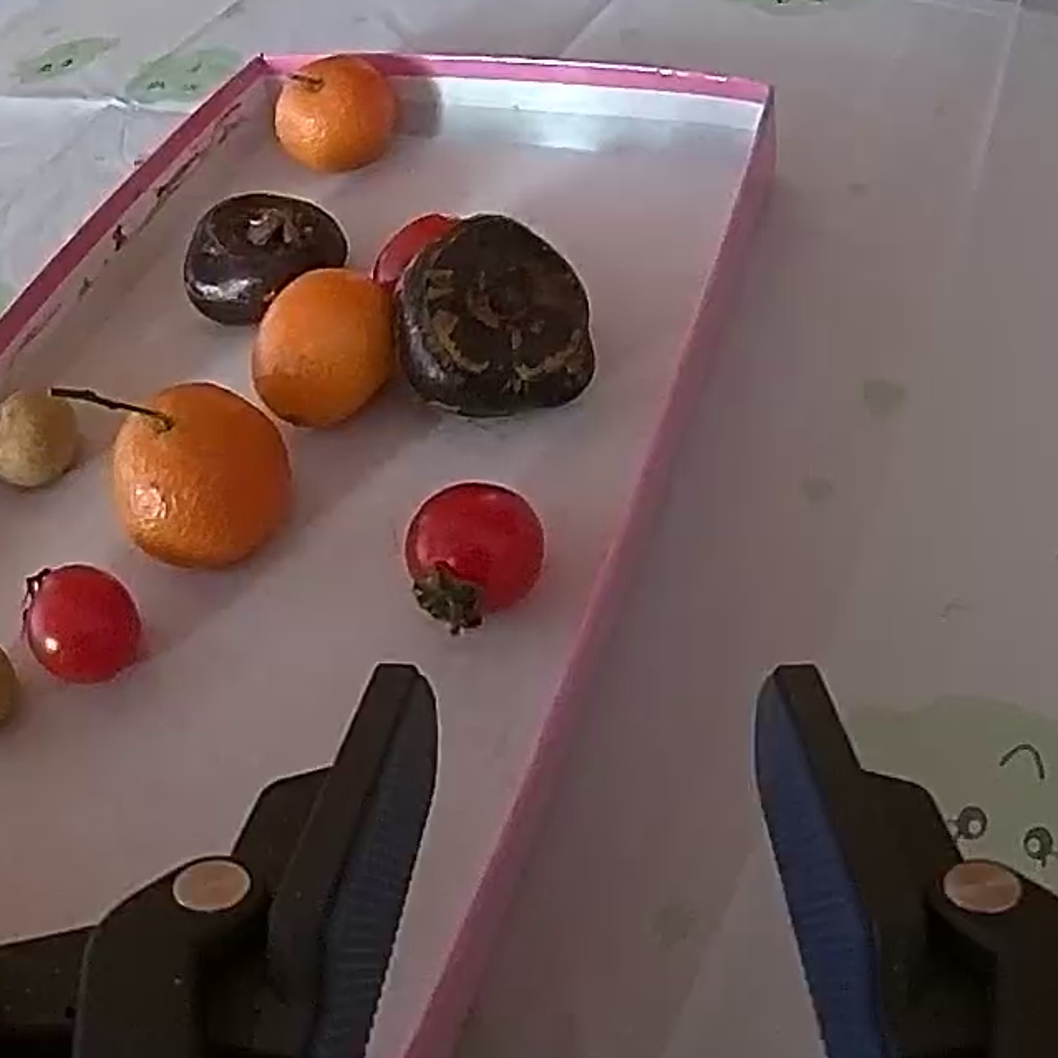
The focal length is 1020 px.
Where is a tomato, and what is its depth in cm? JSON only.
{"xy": [471, 546], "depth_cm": 19.8}
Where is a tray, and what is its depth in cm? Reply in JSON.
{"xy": [12, 838], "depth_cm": 18.1}
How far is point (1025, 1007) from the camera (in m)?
0.062
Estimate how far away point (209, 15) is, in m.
0.442
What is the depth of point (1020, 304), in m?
0.268
